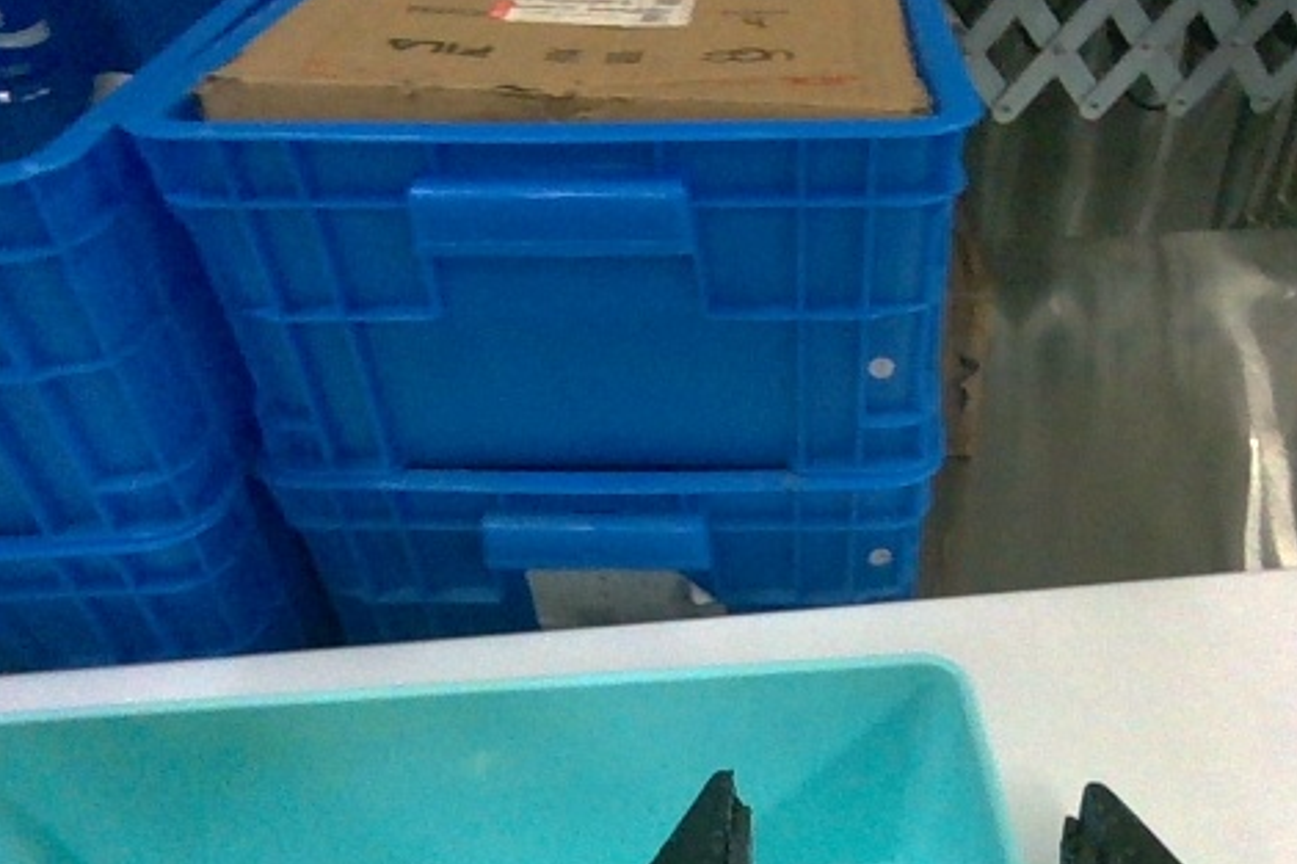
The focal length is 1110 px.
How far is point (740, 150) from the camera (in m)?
0.406
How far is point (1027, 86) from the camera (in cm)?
123.1
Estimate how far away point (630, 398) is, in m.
0.475
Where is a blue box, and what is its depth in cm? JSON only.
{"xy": [459, 296], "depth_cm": 43.9}
